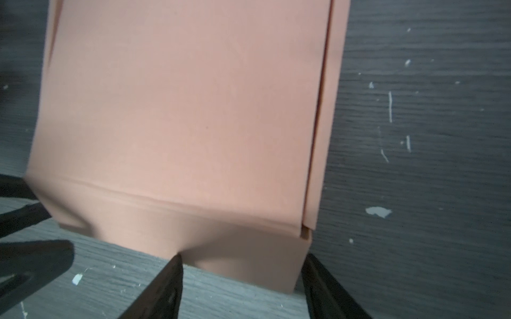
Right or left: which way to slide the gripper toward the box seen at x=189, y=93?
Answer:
left
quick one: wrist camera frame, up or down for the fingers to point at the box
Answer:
up
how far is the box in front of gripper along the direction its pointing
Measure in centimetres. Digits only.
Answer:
2.1
